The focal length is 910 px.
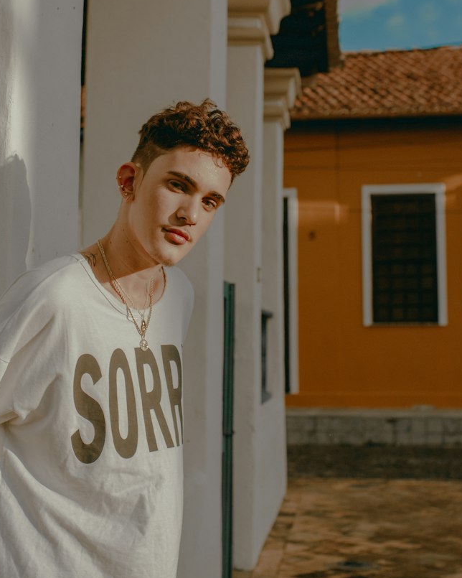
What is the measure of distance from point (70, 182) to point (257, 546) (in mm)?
4624

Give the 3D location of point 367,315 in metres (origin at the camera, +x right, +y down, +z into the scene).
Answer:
(2.44, 0.48, 16.41)

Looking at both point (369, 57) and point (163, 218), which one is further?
point (369, 57)

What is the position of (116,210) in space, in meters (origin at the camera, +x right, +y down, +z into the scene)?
(-0.49, -0.34, 3.91)

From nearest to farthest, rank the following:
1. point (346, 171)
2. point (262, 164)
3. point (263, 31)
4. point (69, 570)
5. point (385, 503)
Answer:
point (69, 570) → point (263, 31) → point (262, 164) → point (385, 503) → point (346, 171)

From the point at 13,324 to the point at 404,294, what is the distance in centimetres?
1546

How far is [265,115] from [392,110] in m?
8.93

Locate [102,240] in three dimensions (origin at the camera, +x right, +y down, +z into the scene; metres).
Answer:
(-0.26, -0.10, 1.81)

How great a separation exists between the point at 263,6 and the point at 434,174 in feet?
38.4

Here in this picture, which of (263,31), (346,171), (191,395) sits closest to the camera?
(191,395)

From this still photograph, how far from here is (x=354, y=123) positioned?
16.6m

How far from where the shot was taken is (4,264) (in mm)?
1807

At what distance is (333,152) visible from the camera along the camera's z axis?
1668 centimetres

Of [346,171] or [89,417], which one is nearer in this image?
[89,417]

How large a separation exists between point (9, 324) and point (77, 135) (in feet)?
2.66

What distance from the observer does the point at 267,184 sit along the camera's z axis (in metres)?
7.76

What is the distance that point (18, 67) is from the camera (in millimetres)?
1870

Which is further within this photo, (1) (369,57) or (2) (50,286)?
(1) (369,57)

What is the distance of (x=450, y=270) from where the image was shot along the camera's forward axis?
16536 millimetres

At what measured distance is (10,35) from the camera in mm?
1856

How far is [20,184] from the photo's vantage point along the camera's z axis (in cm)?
186

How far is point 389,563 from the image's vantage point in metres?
6.38

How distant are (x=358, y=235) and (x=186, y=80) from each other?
42.4ft
